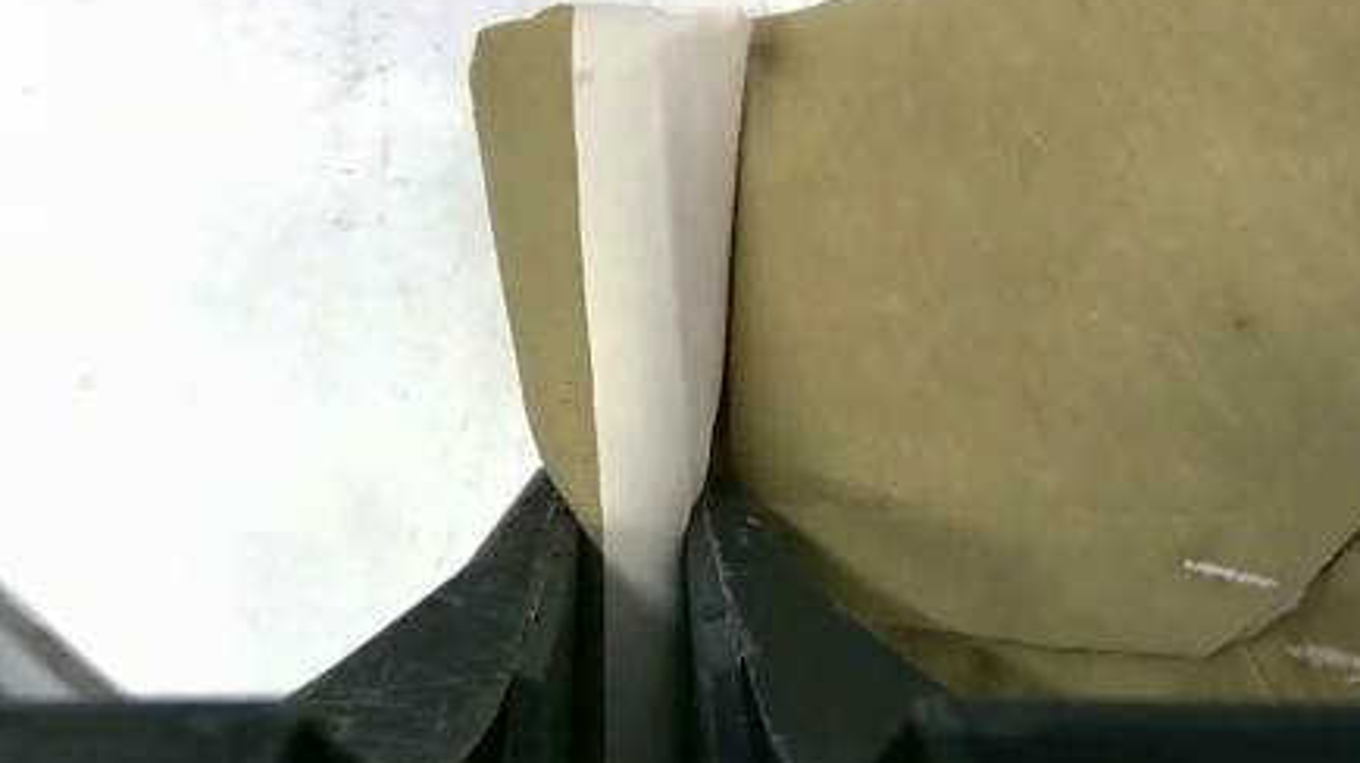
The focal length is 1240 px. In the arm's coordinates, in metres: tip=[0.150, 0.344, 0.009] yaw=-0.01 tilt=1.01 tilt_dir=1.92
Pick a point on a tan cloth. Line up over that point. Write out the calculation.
Tan cloth: pixel (1192, 261)
Spot straight below the gripper: (656, 477)
Offset right in the picture ≈ 0.065 m
Offset up in the picture ≈ 0.024 m
Picture right, in the arm's axes = (cos(yaw), sin(yaw)) = (cos(-0.01), sin(-0.01)) = (1.000, -0.010)
Picture up, in the arm's axes = (-sin(yaw), cos(yaw)) = (0.010, 1.000)
Move = offset right × picture right + offset up × picture up = 0.065 × (1.000, -0.010) + 0.024 × (0.010, 1.000) = (0.065, 0.023) m
New position = tip + move = (0.150, 0.344) + (0.065, 0.023) = (0.215, 0.367) m
Distance to move = √(0.065² + 0.023²) = 0.069 m
Lined up before moving (within 0.02 m)? 0.069 ≥ 0.02, so no
